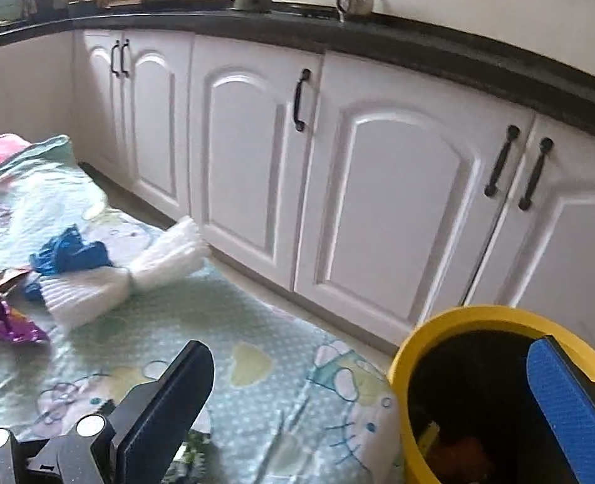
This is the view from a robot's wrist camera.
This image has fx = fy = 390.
From where this photo was taken, how far away is the surface at <113, 4>, in inches? No need to be exact. 44
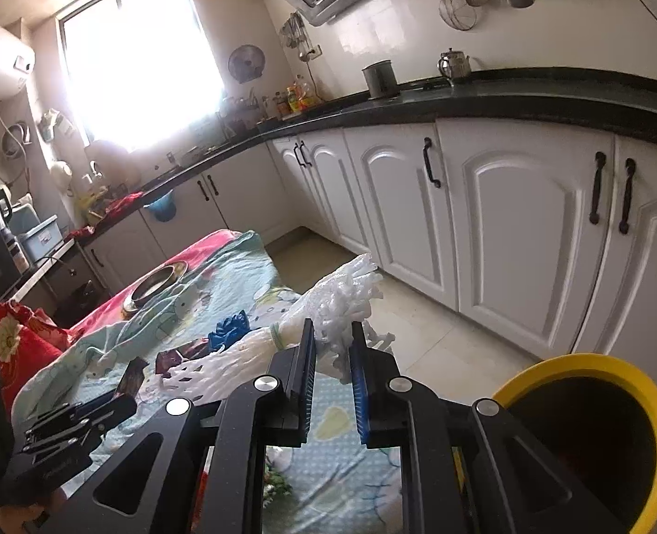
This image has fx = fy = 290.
From where this photo was taken, how far away is the surface at <360, 450>, in inches? No need to be exact. 8
